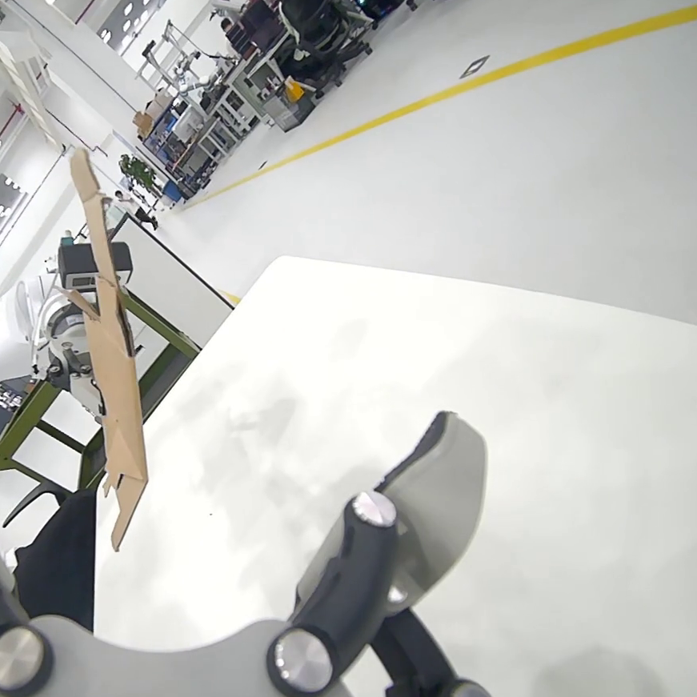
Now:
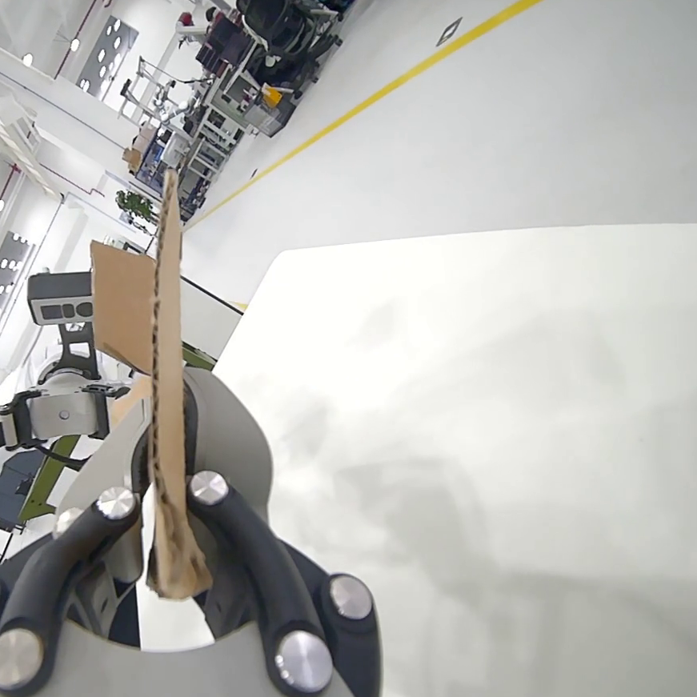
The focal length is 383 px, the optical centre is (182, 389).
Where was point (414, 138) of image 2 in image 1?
[421, 164]
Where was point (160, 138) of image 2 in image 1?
[175, 108]
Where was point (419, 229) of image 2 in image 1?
[409, 252]
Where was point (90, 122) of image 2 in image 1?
[105, 76]
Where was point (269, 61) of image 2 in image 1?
[297, 54]
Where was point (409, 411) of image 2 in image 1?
[373, 417]
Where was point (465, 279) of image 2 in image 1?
[440, 313]
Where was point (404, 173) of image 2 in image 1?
[405, 195]
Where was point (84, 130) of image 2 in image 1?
[98, 83]
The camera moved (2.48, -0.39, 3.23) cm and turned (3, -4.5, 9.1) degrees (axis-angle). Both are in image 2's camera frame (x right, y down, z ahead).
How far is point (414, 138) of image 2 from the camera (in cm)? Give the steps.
Same point in image 1: (421, 164)
Lens distortion: too large to triangulate
Estimated depth ≈ 152.0 cm
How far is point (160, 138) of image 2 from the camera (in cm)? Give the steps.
Same point in image 1: (175, 108)
Lens distortion: too large to triangulate
Estimated depth ≈ 477.9 cm
